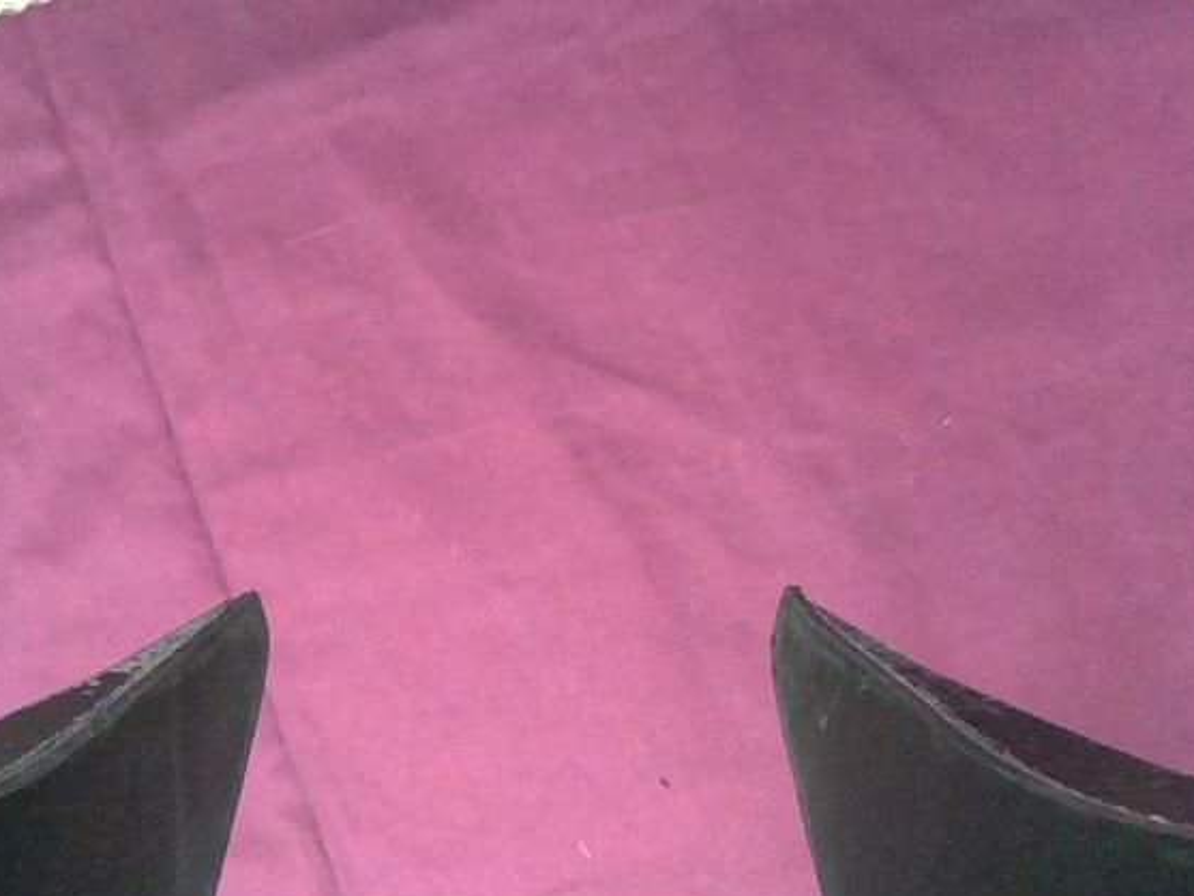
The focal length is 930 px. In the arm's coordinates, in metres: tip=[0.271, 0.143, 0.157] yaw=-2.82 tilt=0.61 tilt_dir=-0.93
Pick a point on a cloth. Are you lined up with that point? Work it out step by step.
Cloth: at (509, 326)
Going straight down, the gripper lands at: (620, 425)
Error right in the image ≈ -0.034 m
Error up in the image ≈ 0.029 m
Image right, in the arm's axes = (cos(yaw), sin(yaw)) = (cos(-2.82), sin(-2.82)) = (-0.949, -0.316)
Image up, in the arm's axes = (-sin(yaw), cos(yaw)) = (0.316, -0.949)
Move = error right × image right + error up × image up = -0.034 × (-0.949, -0.316) + 0.029 × (0.316, -0.949) = (0.041, -0.017) m
New position = tip + move = (0.271, 0.143) + (0.041, -0.017) = (0.312, 0.126) m
Distance to move = √(0.041² + (-0.017)²) = 0.044 m
Lined up (within 0.02 m)? 0.044 ≥ 0.02, so no
